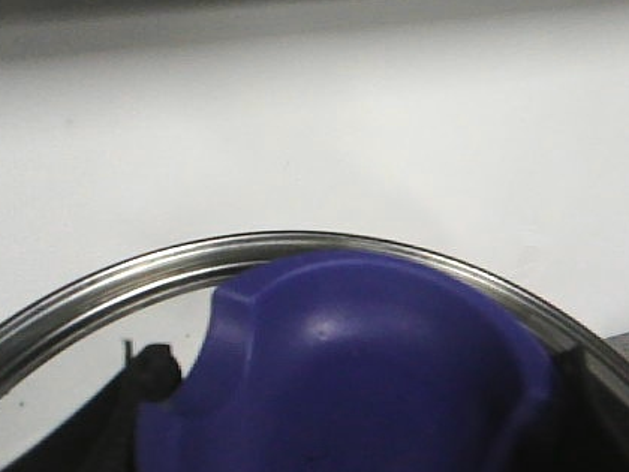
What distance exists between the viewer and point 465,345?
116 mm

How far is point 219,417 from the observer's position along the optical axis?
105mm

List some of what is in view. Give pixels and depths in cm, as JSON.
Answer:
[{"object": "lid knob", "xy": [339, 424], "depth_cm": 11.1}]

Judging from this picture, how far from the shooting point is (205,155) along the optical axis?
37.1cm

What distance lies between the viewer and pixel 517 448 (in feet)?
0.341

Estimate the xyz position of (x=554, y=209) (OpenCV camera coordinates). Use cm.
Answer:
(15.6, -1.7, 47.0)

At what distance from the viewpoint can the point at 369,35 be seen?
14.40 inches

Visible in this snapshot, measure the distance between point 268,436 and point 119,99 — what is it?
0.266 metres

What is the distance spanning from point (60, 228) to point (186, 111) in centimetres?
8.3

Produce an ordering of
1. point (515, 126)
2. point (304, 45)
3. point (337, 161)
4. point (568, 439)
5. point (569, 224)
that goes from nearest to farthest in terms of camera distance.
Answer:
point (568, 439), point (304, 45), point (337, 161), point (515, 126), point (569, 224)

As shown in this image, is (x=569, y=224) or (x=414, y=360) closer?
(x=414, y=360)

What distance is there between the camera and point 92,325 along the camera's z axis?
170 mm

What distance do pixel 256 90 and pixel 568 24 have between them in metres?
0.180

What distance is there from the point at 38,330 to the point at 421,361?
90 mm

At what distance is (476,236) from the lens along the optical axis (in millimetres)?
460

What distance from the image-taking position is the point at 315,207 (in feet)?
1.345

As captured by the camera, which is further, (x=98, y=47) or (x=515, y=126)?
(x=515, y=126)

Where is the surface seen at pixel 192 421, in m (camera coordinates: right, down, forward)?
(-0.016, 0.025, 0.102)
